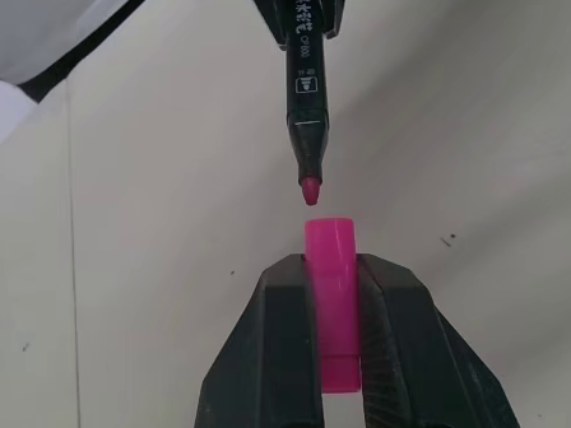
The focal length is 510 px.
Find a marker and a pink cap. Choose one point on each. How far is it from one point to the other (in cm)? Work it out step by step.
Marker: at (307, 107), depth ≈ 13.2 cm
Pink cap: at (329, 236), depth ≈ 9.6 cm
Offset in the image plane ≈ 3.3 cm
Depth offset = 13.2 − 9.6 = 3.6 cm
Distance = √(offset in the image plane² + depth offset²) = √(3.3² + 3.6²) = 4.9 cm
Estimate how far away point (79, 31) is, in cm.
60.2
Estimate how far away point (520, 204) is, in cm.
18.0
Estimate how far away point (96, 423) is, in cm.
26.1
